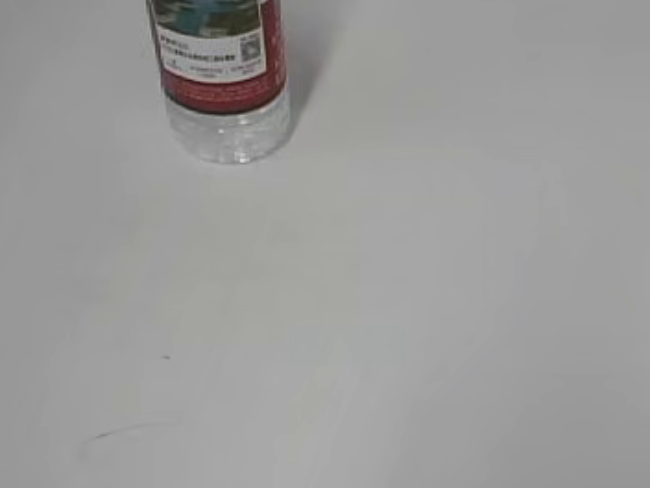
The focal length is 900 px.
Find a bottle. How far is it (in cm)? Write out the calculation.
Pixel: (215, 17)
Endpoints: (160, 70), (285, 58)
Apparent size = sqrt((285 - 160)^2 + (70 - 58)^2) = 126 px
Actual size ≈ 6.1 cm
Distance from the camera = focal length * actual size / apparent size = 900 * 6.1 / 126 = 43.6 cm
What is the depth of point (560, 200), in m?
0.481
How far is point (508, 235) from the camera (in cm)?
46.3
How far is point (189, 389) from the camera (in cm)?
39.5
